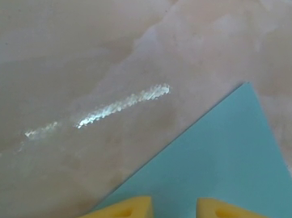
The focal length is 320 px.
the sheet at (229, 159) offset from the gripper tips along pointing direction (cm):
2.4
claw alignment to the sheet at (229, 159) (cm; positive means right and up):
2.0, 0.1
